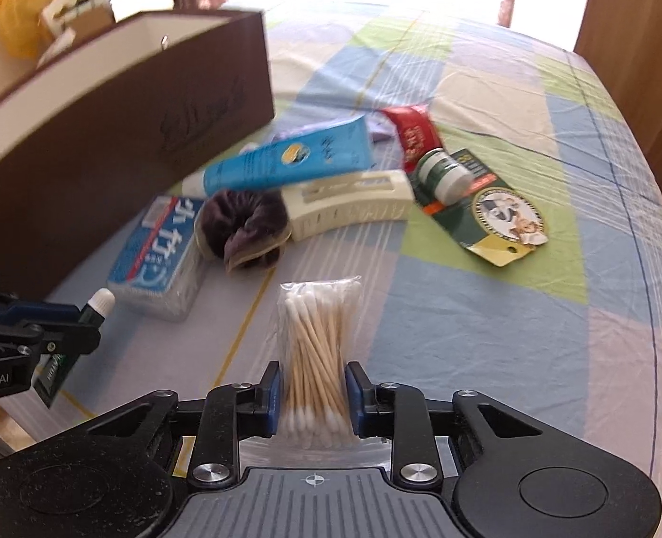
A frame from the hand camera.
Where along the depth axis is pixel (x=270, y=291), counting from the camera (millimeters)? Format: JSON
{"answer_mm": 221}
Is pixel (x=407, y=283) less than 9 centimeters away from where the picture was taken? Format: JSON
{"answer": false}
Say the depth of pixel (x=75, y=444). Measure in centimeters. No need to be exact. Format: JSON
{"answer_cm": 5}
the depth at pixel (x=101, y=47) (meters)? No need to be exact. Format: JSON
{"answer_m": 0.31}
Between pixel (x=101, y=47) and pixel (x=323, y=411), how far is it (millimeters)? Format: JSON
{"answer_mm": 480}
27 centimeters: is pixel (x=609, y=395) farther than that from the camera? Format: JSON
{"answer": false}
